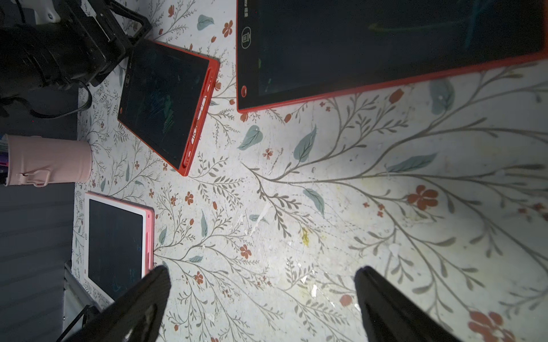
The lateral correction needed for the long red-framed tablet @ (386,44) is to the right.
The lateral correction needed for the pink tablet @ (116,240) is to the left.
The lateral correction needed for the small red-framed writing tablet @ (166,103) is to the left.
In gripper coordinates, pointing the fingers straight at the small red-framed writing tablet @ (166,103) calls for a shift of 14.7cm to the left and 4.2cm up.
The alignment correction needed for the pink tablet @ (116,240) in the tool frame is 27.8cm to the left and 18.2cm down.
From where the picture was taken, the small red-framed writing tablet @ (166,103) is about 27.8cm away.
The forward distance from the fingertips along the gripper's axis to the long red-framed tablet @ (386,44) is 9.8cm.
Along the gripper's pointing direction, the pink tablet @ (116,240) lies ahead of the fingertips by 19.6cm.
